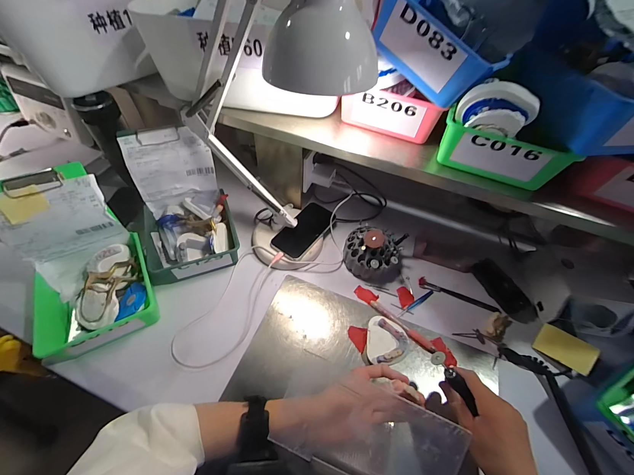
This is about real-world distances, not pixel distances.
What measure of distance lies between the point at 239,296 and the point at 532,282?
0.571 m

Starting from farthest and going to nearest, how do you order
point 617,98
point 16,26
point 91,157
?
point 91,157, point 16,26, point 617,98

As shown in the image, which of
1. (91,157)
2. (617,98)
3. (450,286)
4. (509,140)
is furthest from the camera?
(91,157)

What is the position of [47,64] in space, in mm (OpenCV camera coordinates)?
(-395, -255, 396)

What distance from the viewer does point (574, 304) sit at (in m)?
0.511

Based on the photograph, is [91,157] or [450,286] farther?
[91,157]

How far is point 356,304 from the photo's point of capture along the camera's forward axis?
0.509 metres

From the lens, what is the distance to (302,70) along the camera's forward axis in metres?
0.263

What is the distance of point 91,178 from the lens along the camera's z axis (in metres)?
0.420

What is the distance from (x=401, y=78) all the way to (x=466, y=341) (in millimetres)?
453

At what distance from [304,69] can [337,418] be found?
392mm

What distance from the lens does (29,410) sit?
999mm

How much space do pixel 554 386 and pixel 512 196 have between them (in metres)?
0.344

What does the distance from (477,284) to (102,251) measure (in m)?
0.720

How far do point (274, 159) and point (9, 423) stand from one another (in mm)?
1373

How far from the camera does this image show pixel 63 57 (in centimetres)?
39.8

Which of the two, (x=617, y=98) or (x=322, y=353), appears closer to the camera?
(x=617, y=98)

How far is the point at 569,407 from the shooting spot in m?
0.436

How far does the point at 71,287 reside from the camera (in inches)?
18.86

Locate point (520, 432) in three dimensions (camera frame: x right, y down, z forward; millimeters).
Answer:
(249, 239, 331)

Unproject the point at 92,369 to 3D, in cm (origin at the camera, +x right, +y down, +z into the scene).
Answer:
(-35.1, 20.7, 42.2)

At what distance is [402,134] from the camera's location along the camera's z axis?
39.8 cm
